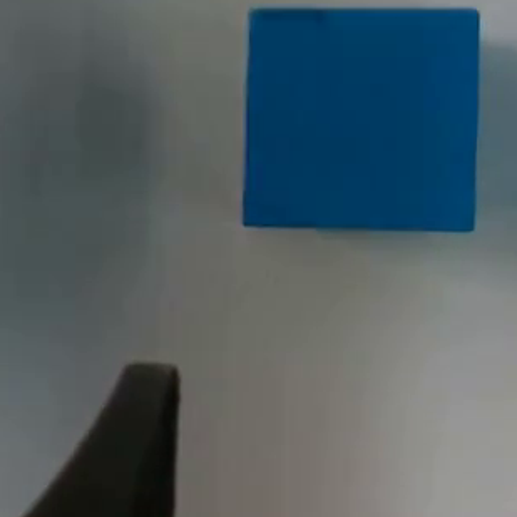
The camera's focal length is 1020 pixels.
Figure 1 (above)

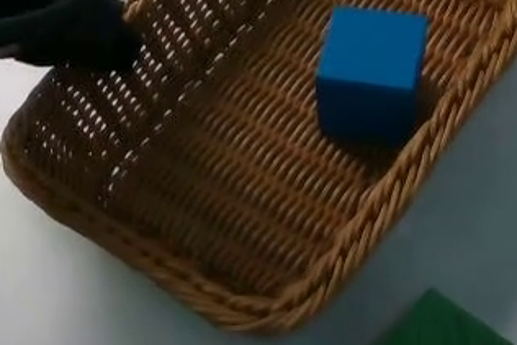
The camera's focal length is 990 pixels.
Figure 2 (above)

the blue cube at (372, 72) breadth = 52 millimetres
